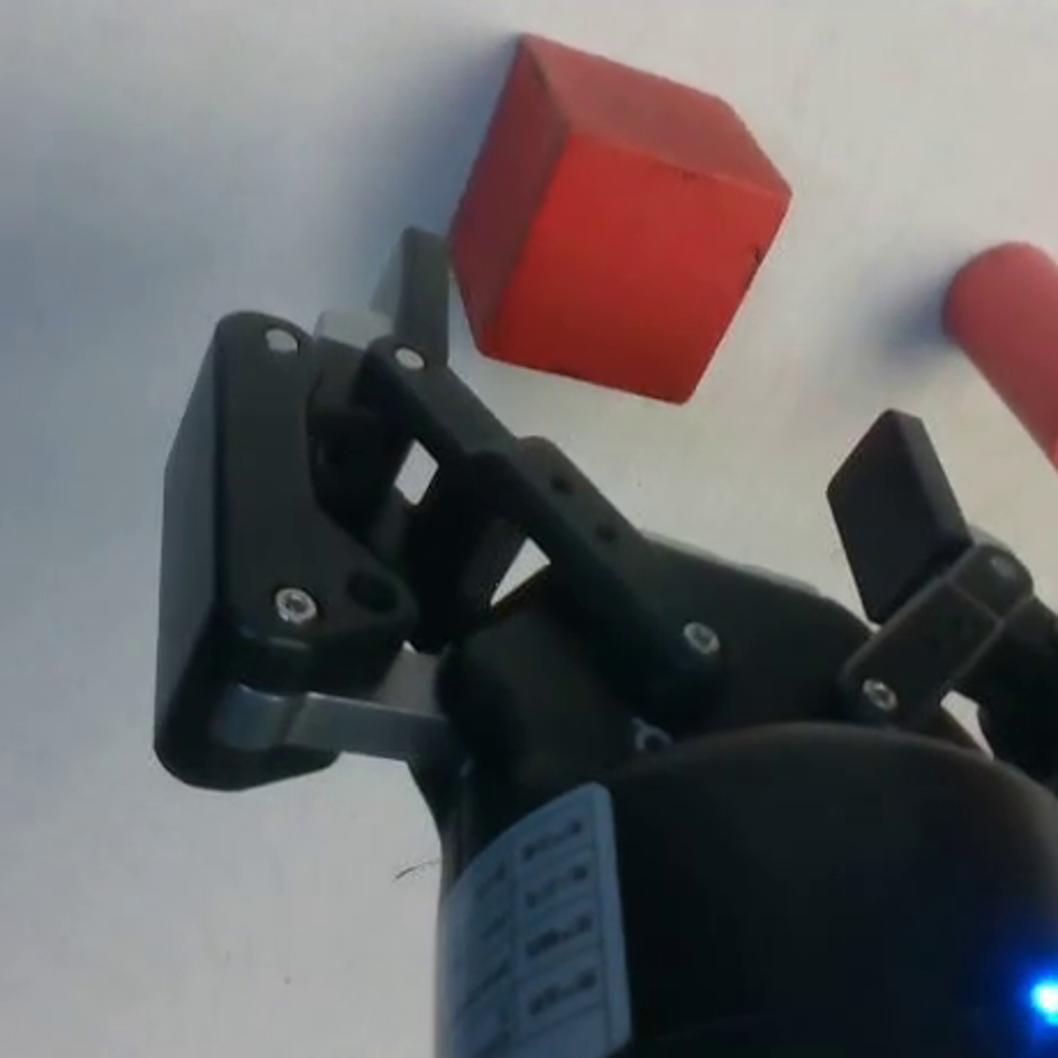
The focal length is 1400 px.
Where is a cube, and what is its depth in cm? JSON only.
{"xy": [616, 217], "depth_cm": 26.7}
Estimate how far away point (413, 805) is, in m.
0.442
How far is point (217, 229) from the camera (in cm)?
31.1
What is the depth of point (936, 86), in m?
0.314
